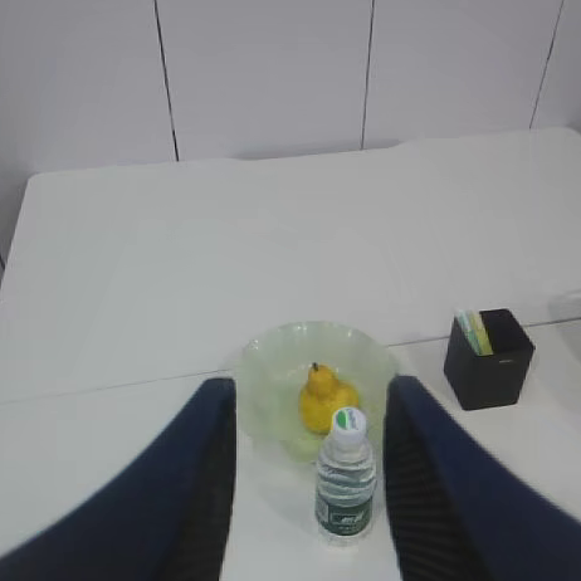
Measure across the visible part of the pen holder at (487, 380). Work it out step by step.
True span ≈ 11.7 cm
Opposite edges: (444, 364), (532, 353)
Span in the image = √((532 − 444)² + (364 − 353)²) = 89 px
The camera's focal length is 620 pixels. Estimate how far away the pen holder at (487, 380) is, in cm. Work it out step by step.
Distance = focal length × true span ÷ span in the image = 620 × 11.7 ÷ 89 = 81.5 cm
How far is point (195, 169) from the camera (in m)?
1.277
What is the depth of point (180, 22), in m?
1.128
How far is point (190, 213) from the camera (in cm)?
115.0
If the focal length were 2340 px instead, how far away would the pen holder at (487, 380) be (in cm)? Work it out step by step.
Distance = focal length × true span ÷ span in the image = 2340 × 11.7 ÷ 89 = 307.6 cm
